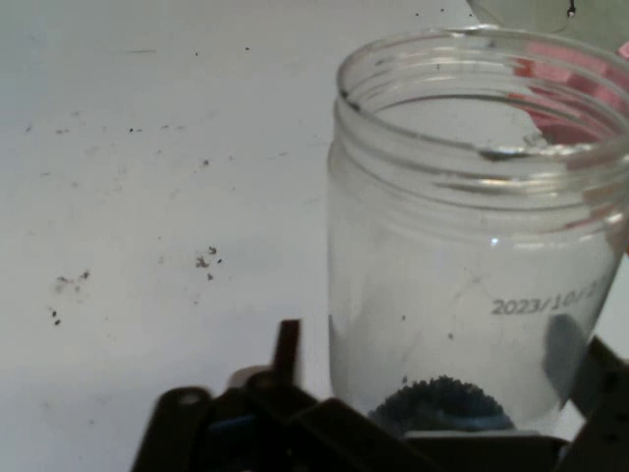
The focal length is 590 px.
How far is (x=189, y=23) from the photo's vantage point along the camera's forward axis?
554 millimetres

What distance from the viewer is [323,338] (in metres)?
0.29

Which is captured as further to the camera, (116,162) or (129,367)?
(116,162)

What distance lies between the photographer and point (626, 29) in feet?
5.68

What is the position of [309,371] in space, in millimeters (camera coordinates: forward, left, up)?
(282, 3, -64)

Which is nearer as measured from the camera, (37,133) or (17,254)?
(17,254)

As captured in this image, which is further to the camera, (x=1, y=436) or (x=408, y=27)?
(x=408, y=27)

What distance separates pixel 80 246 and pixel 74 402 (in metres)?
0.10

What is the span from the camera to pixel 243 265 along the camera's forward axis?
33.2cm

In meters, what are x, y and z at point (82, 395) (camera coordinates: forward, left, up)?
(0.275, 0.107, -0.073)

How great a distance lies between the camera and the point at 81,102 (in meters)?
0.46

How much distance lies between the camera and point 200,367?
285mm

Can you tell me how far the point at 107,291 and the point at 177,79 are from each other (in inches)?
8.82

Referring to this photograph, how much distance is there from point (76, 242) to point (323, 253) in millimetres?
144

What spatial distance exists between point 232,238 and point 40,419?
0.444 ft

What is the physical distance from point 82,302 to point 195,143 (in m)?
0.15

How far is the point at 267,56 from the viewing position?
50.5 centimetres

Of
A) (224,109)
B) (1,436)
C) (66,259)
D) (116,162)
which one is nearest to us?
(1,436)

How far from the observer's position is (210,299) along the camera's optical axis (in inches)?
12.38

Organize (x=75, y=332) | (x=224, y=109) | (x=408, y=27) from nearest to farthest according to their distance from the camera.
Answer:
1. (x=75, y=332)
2. (x=224, y=109)
3. (x=408, y=27)

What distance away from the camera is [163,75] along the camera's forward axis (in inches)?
19.11

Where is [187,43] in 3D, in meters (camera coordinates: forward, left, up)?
(0.524, 0.112, 0.168)

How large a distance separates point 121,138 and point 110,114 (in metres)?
0.03
